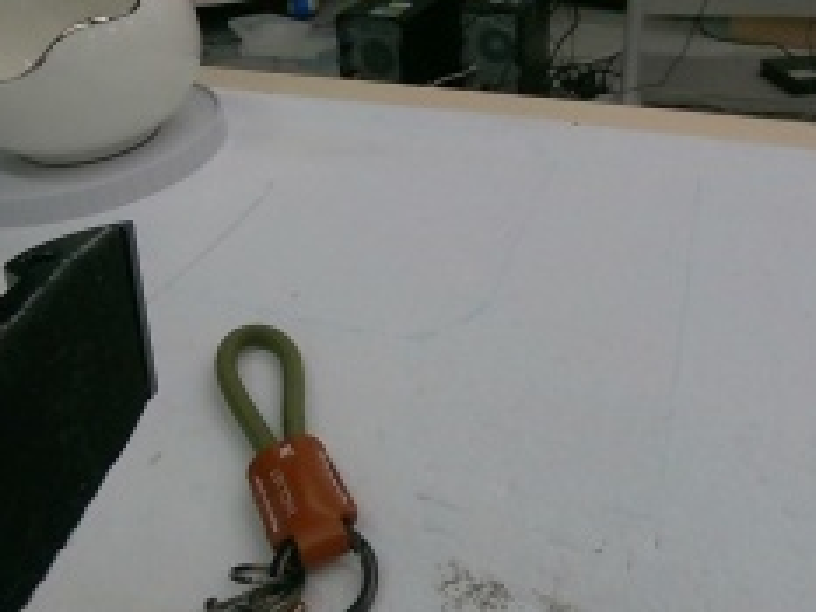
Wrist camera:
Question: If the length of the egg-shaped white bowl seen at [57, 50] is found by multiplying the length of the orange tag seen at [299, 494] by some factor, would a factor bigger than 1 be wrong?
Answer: no

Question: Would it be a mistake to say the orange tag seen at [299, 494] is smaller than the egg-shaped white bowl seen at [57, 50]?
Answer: no

